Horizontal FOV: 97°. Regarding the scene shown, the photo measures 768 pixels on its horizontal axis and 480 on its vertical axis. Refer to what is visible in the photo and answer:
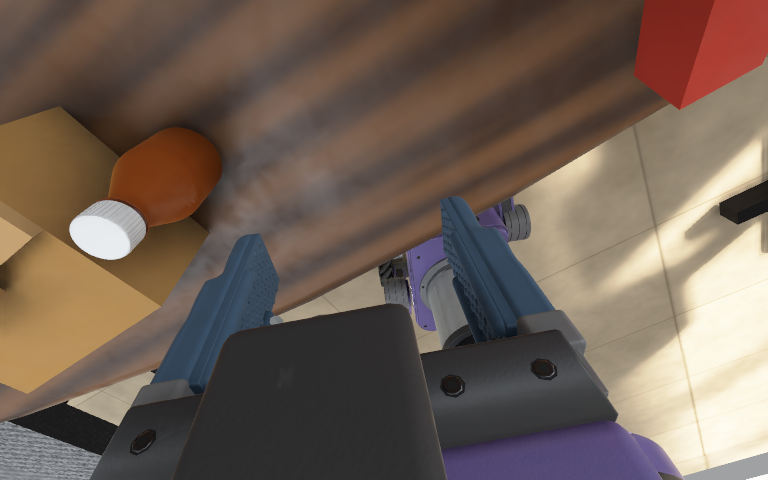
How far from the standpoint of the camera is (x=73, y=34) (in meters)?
0.21

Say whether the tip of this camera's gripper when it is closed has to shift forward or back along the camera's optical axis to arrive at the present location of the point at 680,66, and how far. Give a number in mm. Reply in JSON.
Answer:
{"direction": "forward", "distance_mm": 28}

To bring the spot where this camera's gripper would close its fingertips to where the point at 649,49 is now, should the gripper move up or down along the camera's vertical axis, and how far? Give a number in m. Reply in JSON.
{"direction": "up", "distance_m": 0.113}

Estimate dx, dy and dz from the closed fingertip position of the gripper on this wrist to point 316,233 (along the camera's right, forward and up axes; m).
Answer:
(-0.048, 0.151, 0.006)

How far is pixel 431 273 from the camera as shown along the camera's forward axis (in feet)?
2.57

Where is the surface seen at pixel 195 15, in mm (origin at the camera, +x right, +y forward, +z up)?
(-118, 213, 141)

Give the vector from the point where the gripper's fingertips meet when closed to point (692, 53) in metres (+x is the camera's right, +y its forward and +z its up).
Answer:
(0.171, 0.016, 0.096)

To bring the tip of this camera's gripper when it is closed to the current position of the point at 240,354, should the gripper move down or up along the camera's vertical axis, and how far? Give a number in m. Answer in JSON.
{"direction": "down", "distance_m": 0.017}

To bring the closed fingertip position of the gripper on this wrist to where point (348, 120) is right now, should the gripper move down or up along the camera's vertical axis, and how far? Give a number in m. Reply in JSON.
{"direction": "up", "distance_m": 0.090}

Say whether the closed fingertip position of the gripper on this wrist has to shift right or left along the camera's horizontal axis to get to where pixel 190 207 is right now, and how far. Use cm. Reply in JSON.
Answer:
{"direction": "left", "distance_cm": 11.5}

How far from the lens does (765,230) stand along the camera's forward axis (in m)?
1.31

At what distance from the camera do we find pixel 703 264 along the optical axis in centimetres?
138.6

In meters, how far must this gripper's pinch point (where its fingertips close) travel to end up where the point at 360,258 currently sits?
0.17

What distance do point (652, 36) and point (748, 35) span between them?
0.131ft

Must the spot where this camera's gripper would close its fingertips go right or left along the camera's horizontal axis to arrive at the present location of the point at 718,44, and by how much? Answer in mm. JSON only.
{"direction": "right", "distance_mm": 181}

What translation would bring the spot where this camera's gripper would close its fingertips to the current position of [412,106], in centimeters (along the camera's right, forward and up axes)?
(3.4, 9.4, 10.0)

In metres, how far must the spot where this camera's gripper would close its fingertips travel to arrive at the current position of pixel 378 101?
0.14

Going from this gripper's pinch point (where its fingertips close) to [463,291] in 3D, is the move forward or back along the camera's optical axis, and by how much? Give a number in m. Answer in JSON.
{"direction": "back", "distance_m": 0.026}

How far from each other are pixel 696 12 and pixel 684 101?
0.06 m

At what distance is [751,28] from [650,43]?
0.134ft
